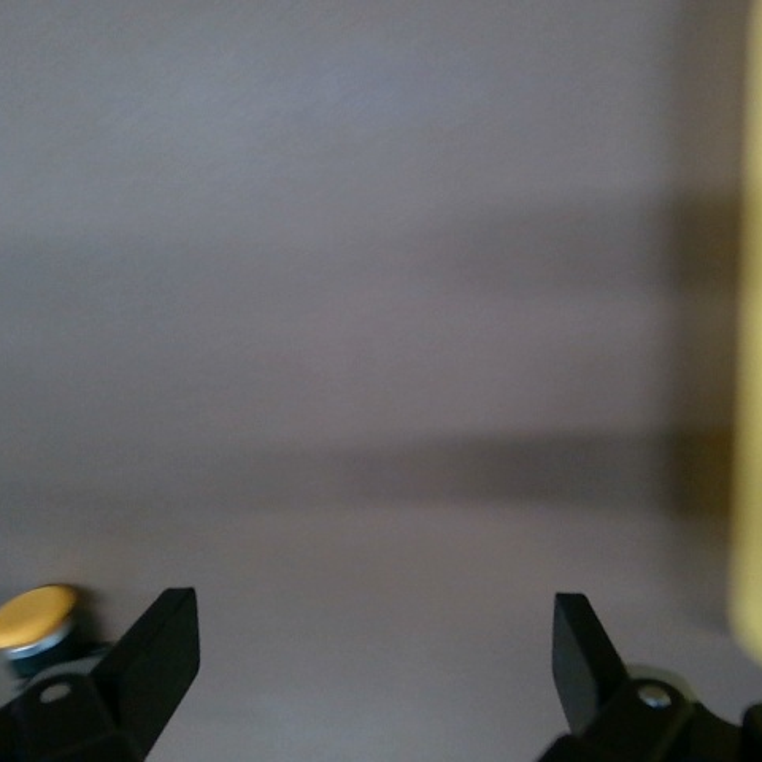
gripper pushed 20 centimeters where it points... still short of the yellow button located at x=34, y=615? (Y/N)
N
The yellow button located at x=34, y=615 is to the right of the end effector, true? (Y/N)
N
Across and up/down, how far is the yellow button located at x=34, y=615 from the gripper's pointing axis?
left: 17.8 centimeters, down: 6.9 centimeters
